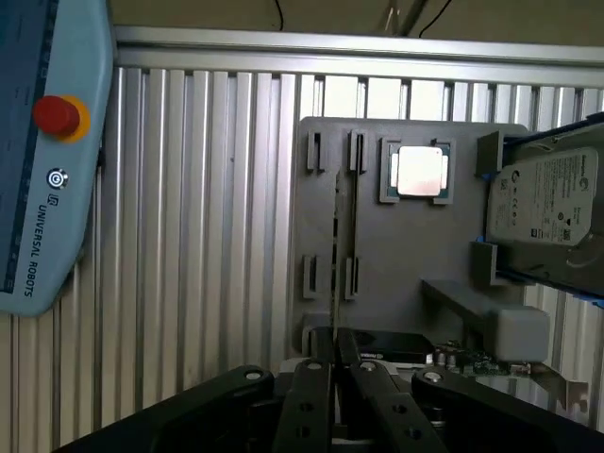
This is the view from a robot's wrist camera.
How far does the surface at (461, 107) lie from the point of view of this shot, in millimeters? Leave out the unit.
339
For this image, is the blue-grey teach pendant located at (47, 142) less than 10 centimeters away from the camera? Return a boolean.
False
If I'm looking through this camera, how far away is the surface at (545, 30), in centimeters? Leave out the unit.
114.0
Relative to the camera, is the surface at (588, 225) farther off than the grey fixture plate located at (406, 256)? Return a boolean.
False
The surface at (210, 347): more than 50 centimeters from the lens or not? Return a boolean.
False
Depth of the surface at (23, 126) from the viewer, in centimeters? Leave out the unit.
30.0
